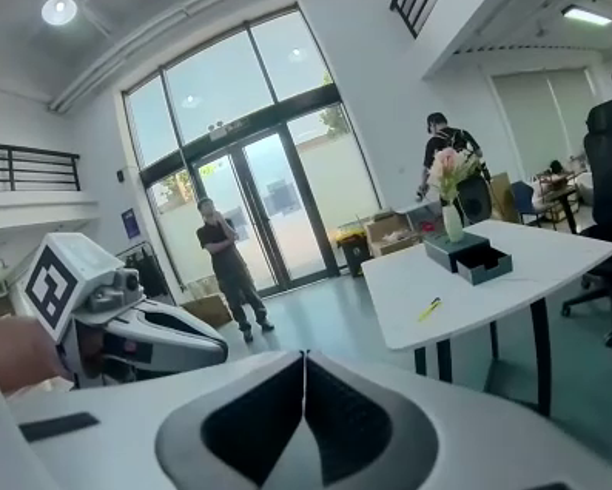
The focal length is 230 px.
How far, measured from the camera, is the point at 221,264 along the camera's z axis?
2407 millimetres

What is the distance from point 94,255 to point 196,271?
3955 millimetres

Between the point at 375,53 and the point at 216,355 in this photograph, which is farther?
the point at 375,53

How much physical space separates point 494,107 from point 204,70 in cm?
473.3

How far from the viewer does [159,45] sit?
277.4cm

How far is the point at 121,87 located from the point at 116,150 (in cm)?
127.8

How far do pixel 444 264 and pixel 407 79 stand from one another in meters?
3.349

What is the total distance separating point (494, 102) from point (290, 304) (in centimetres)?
439.9

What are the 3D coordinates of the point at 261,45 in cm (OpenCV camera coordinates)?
(-73.4, -323.2, 304.0)

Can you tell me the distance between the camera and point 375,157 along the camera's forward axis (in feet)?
9.936

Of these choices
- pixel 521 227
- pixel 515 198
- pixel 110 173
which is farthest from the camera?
pixel 110 173

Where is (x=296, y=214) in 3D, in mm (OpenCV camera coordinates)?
(-142, -458, 3512)

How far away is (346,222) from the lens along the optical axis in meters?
3.501

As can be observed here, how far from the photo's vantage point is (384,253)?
2480 millimetres

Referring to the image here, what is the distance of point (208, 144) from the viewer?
3.320 metres

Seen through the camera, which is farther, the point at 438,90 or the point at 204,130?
the point at 204,130

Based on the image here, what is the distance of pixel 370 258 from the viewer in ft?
10.406

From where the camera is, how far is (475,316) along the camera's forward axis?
17.16 inches

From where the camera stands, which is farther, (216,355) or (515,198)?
(515,198)

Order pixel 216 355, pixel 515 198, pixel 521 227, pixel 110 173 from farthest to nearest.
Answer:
pixel 110 173 > pixel 515 198 > pixel 521 227 > pixel 216 355

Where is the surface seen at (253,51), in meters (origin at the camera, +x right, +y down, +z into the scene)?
(-0.857, -3.124, 3.063)

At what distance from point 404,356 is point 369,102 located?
10.308 ft

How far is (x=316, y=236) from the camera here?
3.527 meters
